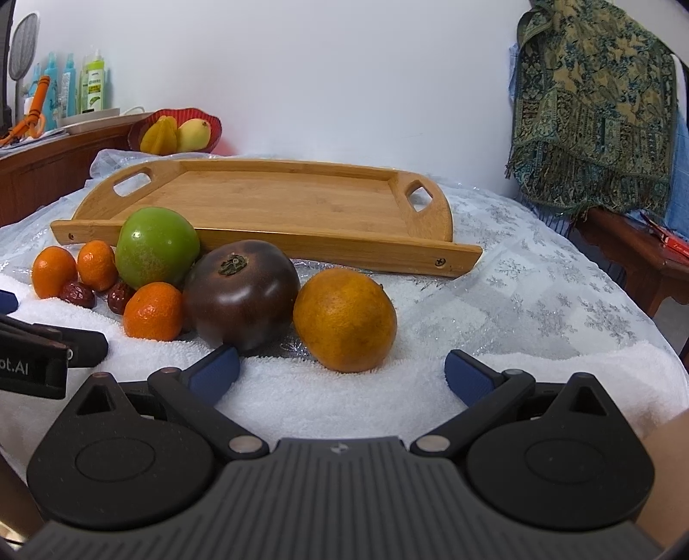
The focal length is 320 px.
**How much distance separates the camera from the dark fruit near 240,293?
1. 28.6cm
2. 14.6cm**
2

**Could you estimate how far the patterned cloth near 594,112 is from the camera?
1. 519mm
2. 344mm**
1

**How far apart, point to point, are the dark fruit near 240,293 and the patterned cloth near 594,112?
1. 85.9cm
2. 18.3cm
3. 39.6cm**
1

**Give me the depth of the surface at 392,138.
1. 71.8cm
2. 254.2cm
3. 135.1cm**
1

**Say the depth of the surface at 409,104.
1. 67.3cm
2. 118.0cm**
1

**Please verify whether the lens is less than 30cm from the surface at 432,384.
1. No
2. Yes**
2

